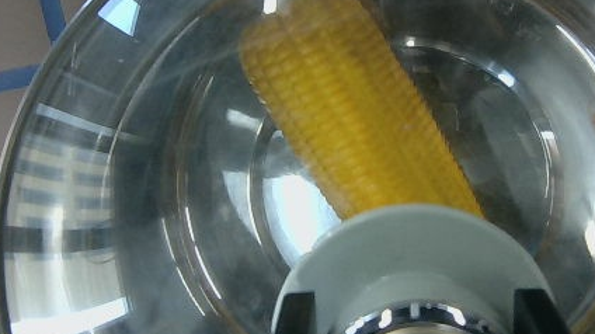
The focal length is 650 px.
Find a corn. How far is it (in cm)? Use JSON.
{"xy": [336, 89], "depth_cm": 22.6}
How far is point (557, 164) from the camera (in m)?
0.278
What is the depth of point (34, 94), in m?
0.185
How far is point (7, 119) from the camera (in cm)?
33.0
